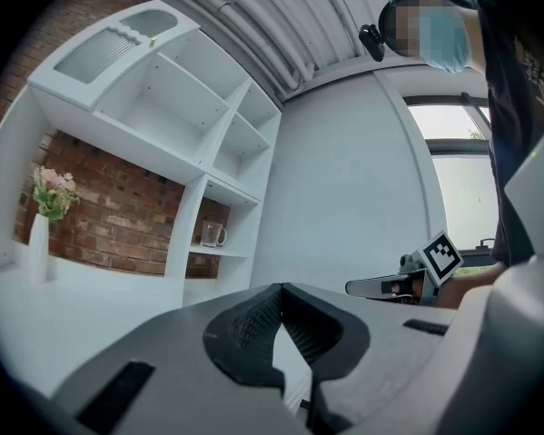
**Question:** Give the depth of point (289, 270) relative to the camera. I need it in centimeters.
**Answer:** Estimated at 81.4 centimeters.

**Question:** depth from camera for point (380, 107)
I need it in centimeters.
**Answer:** Its depth is about 69.0 centimeters.

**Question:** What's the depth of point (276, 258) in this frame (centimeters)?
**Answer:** Roughly 89.6 centimeters.

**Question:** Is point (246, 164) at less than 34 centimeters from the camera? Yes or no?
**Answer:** no

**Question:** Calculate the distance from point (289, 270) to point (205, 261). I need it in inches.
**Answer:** Roughly 19.6 inches.

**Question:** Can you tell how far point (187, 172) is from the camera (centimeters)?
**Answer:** 44.7 centimeters.

